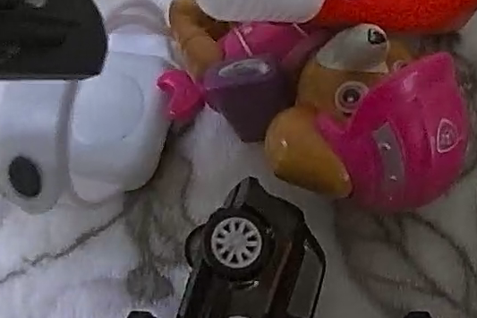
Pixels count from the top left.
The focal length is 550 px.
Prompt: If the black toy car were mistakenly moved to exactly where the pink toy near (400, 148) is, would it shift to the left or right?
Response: Right

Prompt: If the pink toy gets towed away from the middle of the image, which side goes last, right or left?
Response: Left

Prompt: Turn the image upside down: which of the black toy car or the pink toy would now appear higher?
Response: The black toy car

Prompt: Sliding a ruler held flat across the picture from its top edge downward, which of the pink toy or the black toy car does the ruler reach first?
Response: The pink toy

